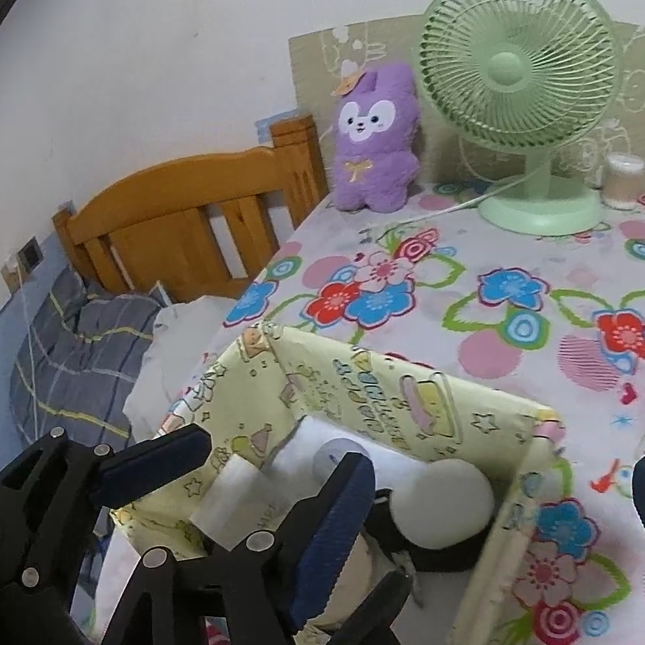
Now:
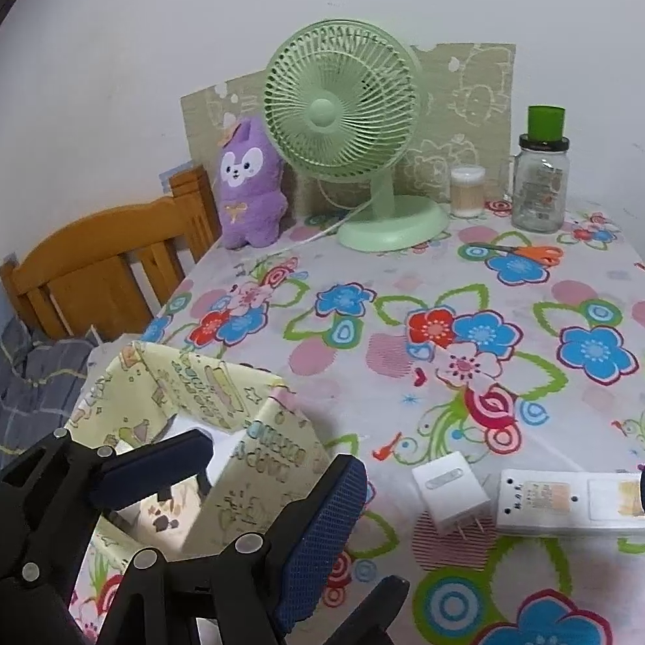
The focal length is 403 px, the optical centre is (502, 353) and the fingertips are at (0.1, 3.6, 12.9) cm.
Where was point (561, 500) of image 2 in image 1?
out of view
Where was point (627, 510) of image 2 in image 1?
out of view
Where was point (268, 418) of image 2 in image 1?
[542, 466]
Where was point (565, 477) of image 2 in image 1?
out of view
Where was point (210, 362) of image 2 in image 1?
[406, 369]
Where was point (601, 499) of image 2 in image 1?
out of view
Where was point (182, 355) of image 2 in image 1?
[355, 354]
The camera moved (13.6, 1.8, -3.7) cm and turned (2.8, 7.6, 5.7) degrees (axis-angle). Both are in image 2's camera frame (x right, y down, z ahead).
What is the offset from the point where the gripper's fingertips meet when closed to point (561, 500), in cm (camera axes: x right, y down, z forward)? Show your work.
Match in image 1: out of view, so can't triangulate
Depth ≈ 25.2 cm
Right of the camera ≈ 3.9 cm
Down from the camera ≈ 9.7 cm
Offset = (right, down, depth) − fingertips = (3.9, 9.7, 25.2) − (0.1, 3.6, 12.9) = (3.8, 6.1, 12.3) cm
Is that point where the fingertips would close? no
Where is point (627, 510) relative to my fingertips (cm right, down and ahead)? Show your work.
Match in image 1: out of view, so can't triangulate
Depth ≈ 24.3 cm
Right of the camera ≈ 8.3 cm
Down from the camera ≈ 10.4 cm
Offset = (right, down, depth) − fingertips = (8.3, 10.4, 24.3) − (0.1, 3.6, 12.9) = (8.2, 6.8, 11.4) cm
Is that point where the fingertips would close? no
